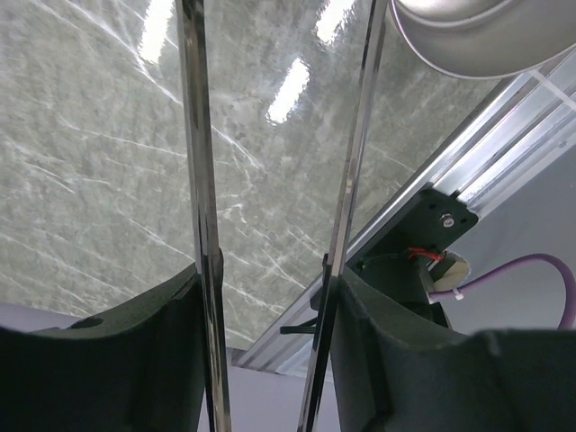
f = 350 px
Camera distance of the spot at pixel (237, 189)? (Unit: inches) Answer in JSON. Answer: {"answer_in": 11.9}
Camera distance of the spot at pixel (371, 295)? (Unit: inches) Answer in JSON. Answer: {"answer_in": 3.8}
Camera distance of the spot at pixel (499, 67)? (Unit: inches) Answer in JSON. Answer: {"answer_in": 6.9}
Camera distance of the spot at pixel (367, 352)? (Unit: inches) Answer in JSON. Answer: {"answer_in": 2.7}
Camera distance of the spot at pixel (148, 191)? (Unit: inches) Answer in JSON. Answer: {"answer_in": 11.8}
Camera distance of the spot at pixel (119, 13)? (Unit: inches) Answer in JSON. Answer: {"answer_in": 8.1}
